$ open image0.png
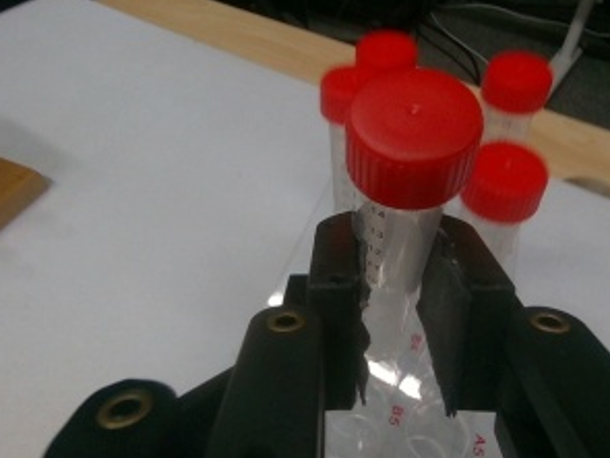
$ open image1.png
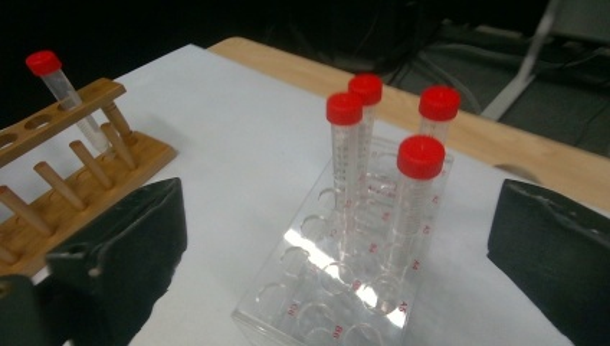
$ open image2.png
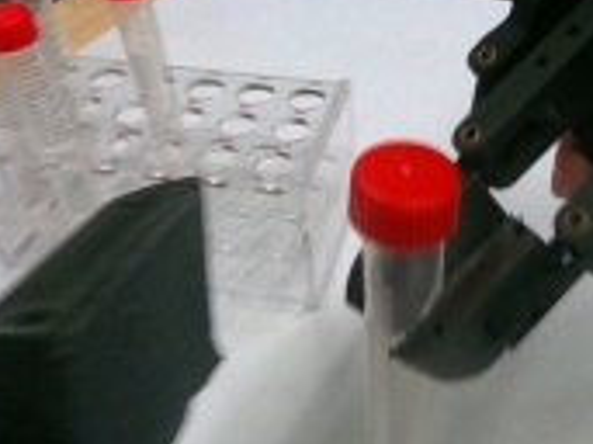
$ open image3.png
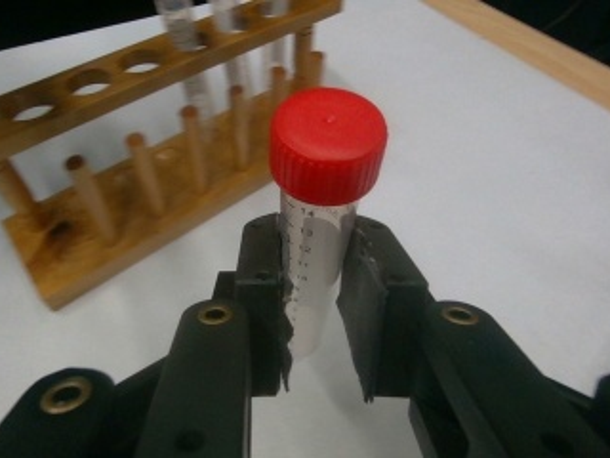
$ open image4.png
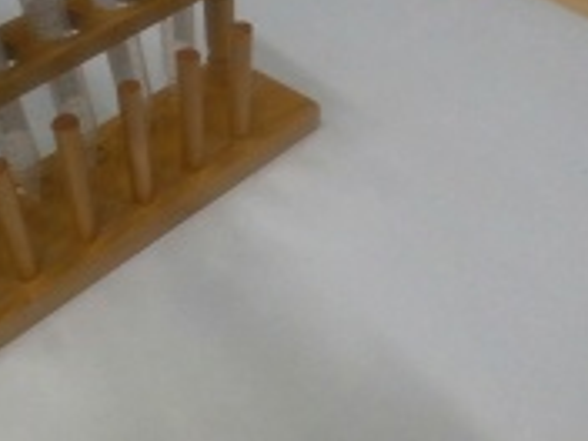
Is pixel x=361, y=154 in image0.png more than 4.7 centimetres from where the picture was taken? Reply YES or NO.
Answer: YES
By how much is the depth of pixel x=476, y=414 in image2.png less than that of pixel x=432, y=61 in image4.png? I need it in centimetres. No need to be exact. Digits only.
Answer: 12
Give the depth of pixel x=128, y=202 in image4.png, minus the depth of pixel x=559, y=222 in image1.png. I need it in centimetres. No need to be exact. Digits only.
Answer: 24
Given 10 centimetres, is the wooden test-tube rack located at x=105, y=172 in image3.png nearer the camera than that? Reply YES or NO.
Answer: NO
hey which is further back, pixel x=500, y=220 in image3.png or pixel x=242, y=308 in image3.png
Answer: pixel x=500, y=220 in image3.png
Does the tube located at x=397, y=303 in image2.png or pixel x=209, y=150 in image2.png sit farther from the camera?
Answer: pixel x=209, y=150 in image2.png
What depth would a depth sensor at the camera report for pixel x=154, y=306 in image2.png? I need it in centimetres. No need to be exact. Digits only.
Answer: 8
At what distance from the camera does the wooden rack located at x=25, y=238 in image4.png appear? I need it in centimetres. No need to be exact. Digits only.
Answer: 26
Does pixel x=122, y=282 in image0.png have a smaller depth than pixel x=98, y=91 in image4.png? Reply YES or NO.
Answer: YES
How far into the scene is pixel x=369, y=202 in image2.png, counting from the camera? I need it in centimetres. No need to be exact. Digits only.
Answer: 14
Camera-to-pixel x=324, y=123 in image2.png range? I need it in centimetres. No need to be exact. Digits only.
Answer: 33
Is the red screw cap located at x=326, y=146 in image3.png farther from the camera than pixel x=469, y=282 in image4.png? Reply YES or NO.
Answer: NO
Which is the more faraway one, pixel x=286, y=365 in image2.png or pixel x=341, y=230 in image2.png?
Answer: pixel x=341, y=230 in image2.png
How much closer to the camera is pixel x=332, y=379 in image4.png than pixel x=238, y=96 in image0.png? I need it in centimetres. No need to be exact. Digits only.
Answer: 9
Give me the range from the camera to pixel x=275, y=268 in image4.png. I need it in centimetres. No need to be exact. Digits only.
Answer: 30
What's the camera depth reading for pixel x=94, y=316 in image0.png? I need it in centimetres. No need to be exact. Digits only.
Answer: 24
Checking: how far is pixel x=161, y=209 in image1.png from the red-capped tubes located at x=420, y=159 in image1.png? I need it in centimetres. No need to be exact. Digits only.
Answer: 11
